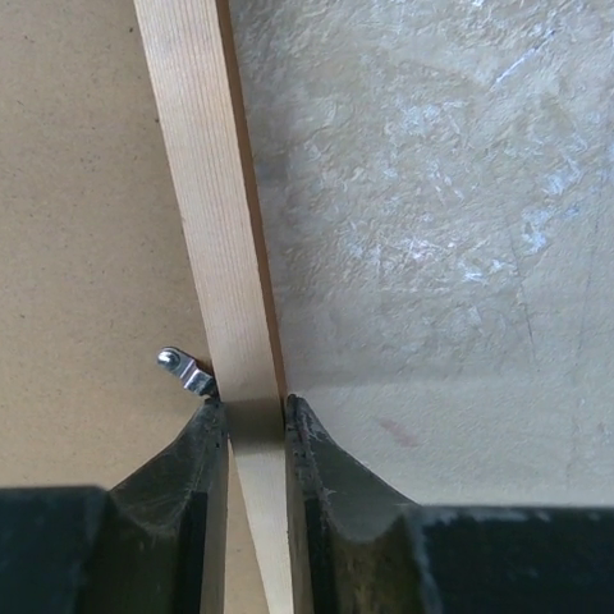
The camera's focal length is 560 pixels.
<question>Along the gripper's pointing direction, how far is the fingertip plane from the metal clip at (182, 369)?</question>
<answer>About 1.2 centimetres</answer>
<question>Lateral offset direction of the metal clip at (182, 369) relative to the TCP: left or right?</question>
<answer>Left</answer>
